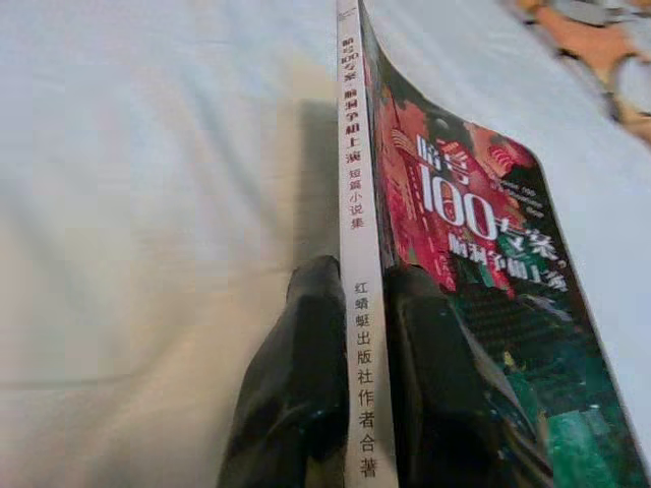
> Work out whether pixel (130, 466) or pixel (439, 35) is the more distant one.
Pixel (439, 35)
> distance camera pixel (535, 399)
0.14 meters
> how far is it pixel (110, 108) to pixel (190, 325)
0.09 meters
